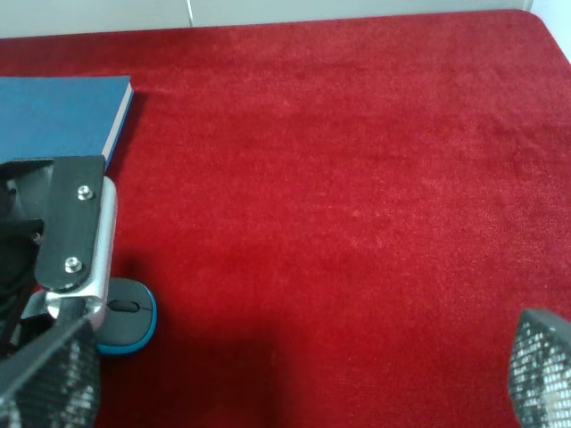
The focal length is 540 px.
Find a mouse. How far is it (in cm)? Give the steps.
Position in the image: (129, 325)
Endpoints: (120, 354), (138, 282)
Span in the image = √((138 − 120)² + (354 − 282)²) = 74 px
Physical span ≈ 5.0 cm
Distance = focal length × physical span / span in the image = 540 × 5.0 / 74 = 36.5 cm
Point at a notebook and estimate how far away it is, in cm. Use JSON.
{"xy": [58, 111], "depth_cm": 51.6}
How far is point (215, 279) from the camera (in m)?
0.413
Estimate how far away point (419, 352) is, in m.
0.365
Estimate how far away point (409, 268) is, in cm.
40.7
